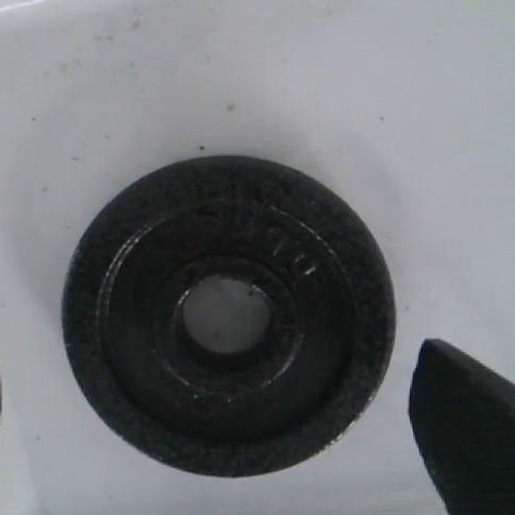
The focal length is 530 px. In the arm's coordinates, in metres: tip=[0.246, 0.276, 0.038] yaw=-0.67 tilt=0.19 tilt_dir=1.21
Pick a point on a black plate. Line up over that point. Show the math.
Black plate: at (227, 315)
Where the gripper would land: (213, 322)
Offset right in the picture ≈ 0.005 m
Offset up in the picture ≈ 0.002 m
Picture right, in the arm's axes = (cos(yaw), sin(yaw)) = (cos(-0.67), sin(-0.67)) = (0.784, -0.621)
Picture up, in the arm's axes = (-sin(yaw), cos(yaw)) = (0.621, 0.784)
Move = offset right · picture right + offset up · picture up = 0.005 · (0.784, -0.621) + 0.002 · (0.621, 0.784) = (0.005, -0.002) m
Goal = tip + move = (0.246, 0.276) + (0.005, -0.002) = (0.251, 0.274) m
Distance to move = √(0.005² + (-0.002)²) = 0.005 m
Lined up already (within 0.02 m)? 0.005 < 0.02, so yes
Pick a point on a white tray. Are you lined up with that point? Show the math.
White tray: at (352, 86)
Where the gripper would land: (213, 322)
Offset right in the picture ≈ 0.036 m
Offset up in the picture ≈ 0.068 m
Picture right, in the arm's axes = (cos(yaw), sin(yaw)) = (cos(-0.67), sin(-0.67)) = (0.784, -0.621)
Picture up, in the arm's axes = (-sin(yaw), cos(yaw)) = (0.621, 0.784)
Move = offset right · picture right + offset up · picture up = 0.036 · (0.784, -0.621) + 0.068 · (0.621, 0.784) = (0.070, 0.031) m
Goal = tip + move = (0.246, 0.276) + (0.070, 0.031) = (0.316, 0.307) m
Distance to move = √(0.070² + 0.031²) = 0.077 m
Lined up (within 0.02 m)? 0.077 ≥ 0.02, so no
